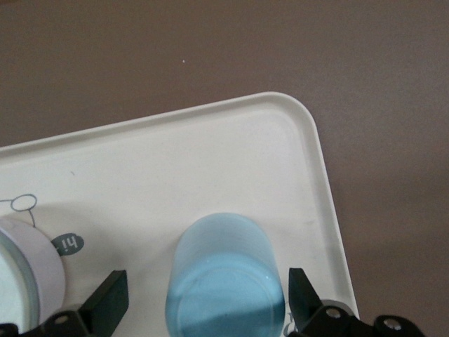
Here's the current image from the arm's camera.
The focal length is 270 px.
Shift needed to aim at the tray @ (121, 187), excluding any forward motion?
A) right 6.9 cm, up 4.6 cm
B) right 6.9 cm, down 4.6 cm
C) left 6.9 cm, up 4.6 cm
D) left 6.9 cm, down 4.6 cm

C

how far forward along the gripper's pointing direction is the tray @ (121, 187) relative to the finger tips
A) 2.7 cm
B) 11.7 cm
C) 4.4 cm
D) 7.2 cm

C

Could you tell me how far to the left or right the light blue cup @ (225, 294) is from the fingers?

Right 1.0 cm.

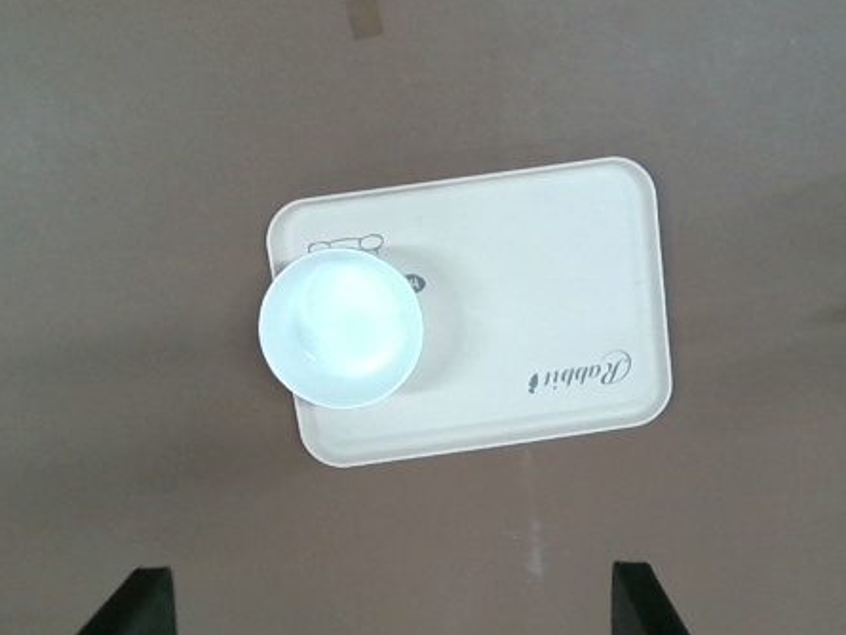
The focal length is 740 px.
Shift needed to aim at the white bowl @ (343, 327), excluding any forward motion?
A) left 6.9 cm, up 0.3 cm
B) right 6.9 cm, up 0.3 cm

A

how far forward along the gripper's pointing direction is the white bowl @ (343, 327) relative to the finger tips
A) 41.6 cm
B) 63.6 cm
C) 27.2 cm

A

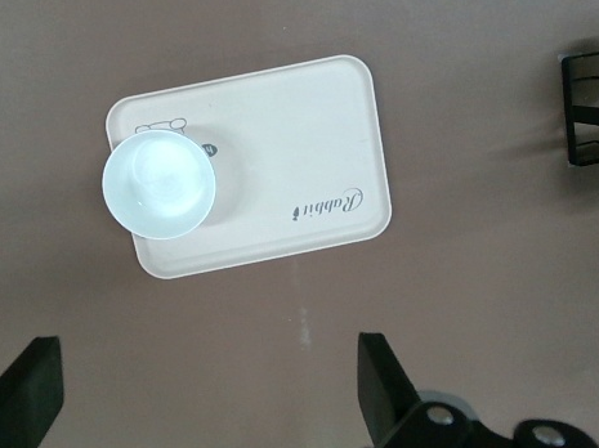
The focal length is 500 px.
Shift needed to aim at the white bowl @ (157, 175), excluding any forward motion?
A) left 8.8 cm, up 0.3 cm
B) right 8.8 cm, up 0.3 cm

A

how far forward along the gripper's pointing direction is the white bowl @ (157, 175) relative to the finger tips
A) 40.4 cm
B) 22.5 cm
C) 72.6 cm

A

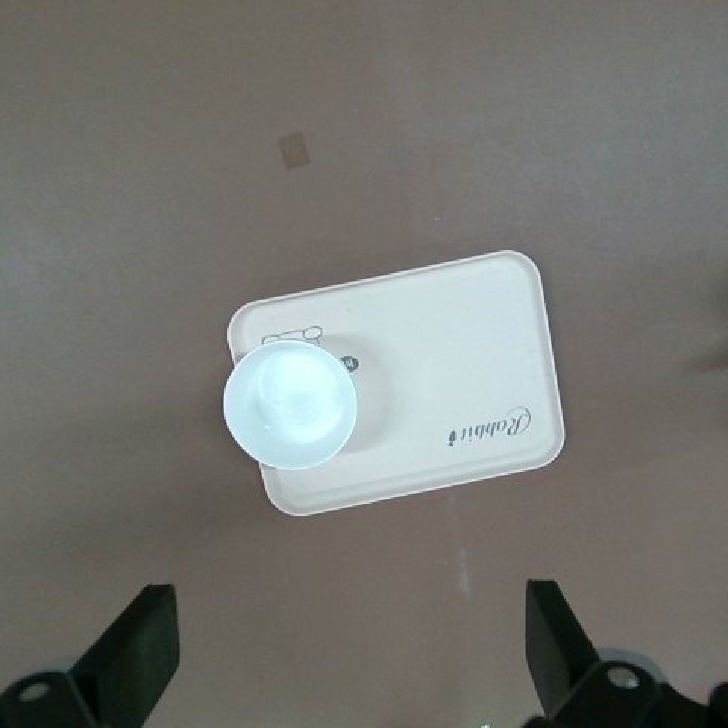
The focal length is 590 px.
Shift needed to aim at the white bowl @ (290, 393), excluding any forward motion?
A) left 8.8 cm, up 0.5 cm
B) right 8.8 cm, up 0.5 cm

A

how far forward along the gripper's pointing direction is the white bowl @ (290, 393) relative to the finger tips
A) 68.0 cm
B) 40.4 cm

B

